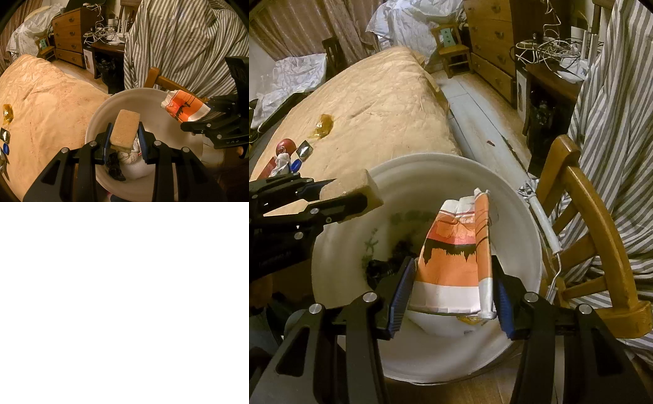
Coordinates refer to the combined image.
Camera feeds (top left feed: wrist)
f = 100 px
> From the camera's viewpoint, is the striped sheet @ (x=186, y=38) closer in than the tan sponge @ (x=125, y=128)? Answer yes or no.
no
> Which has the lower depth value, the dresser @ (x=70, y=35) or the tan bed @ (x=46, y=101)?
That's the tan bed.
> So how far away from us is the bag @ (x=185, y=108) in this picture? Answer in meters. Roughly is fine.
0.15 meters.
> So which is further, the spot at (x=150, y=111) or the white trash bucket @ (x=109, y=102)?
It would be the spot at (x=150, y=111).
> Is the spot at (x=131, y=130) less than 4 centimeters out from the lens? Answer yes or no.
no
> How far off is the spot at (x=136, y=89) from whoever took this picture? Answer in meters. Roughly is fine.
0.22 meters, roughly.
